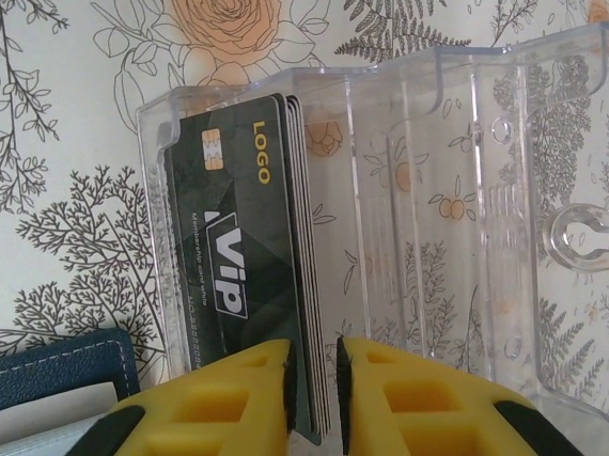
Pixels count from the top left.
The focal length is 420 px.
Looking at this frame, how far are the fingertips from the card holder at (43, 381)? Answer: 8.1 cm
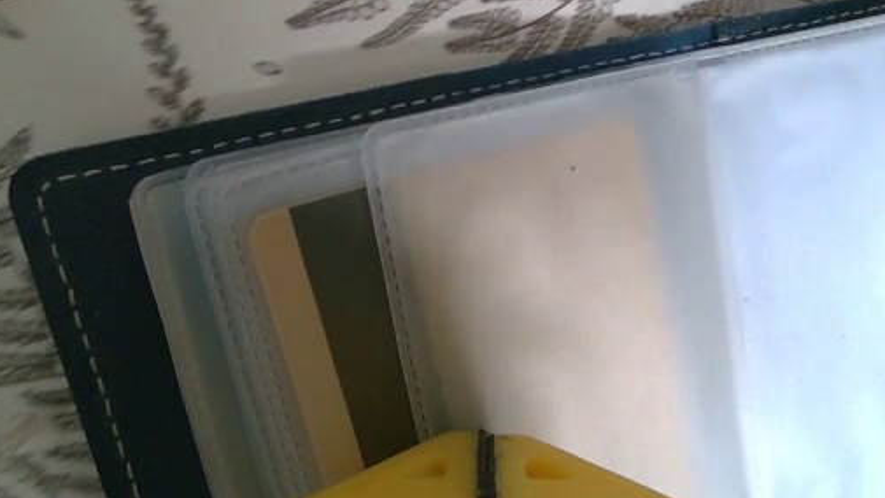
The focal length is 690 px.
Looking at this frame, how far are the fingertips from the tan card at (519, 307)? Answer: 2.3 cm
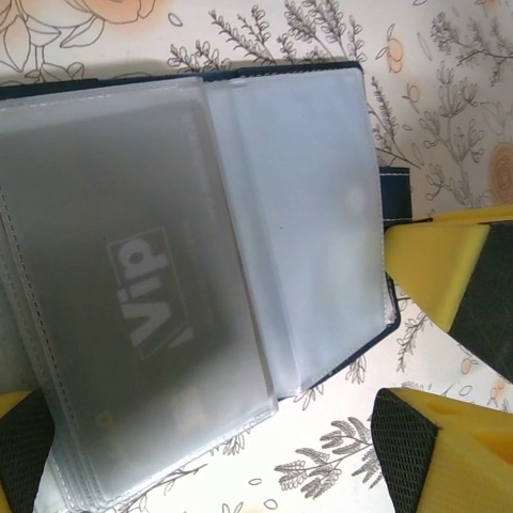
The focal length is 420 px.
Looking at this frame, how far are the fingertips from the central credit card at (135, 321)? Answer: 2.7 cm
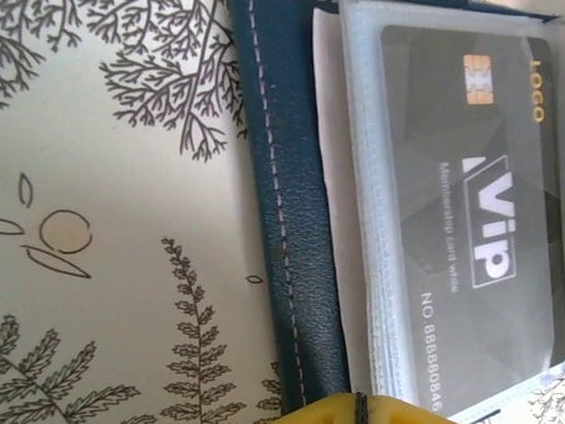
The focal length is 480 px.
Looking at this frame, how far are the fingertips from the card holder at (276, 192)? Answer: 4.7 cm
